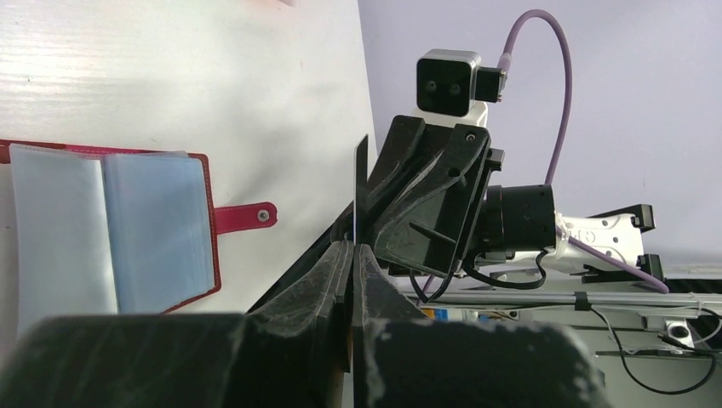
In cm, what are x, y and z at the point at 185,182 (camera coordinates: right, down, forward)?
(-12.1, -1.8, 24.6)

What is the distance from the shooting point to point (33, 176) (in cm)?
16.4

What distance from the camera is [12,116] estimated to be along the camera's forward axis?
0.162 meters

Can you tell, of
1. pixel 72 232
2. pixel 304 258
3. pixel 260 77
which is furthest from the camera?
pixel 304 258

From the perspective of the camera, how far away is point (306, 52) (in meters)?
0.461

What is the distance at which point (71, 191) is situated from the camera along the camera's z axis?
179 mm

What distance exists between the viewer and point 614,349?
69.8 cm

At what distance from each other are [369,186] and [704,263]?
83.0 centimetres

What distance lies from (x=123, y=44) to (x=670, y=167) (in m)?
0.836

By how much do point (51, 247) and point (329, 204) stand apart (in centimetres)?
35.6

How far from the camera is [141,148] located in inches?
8.83

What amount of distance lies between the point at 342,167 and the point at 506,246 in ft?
1.022

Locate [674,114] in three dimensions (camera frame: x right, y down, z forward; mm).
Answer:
(542, -166, 641)

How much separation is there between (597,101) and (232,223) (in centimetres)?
67.5

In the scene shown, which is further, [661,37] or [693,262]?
[693,262]

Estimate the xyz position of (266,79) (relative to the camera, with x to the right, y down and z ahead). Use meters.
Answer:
(-0.099, -0.129, 0.367)

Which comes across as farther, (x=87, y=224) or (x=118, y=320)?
(x=87, y=224)

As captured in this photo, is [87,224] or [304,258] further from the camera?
[304,258]

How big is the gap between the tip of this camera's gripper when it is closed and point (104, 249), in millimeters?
140

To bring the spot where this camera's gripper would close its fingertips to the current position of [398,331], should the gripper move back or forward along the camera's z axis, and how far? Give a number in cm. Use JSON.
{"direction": "back", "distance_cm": 11.7}

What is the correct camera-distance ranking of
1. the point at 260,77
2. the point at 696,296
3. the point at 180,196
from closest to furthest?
the point at 180,196 → the point at 260,77 → the point at 696,296

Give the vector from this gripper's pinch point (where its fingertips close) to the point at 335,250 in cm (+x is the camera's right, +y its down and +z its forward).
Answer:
(-0.6, -0.2, -2.1)

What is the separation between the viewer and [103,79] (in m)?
0.202

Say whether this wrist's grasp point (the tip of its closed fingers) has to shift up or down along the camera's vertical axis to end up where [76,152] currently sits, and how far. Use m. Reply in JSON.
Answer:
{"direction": "up", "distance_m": 0.045}

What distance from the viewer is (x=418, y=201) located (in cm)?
20.5

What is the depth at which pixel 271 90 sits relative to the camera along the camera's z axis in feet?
1.224

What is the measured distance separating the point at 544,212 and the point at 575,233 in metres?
0.142
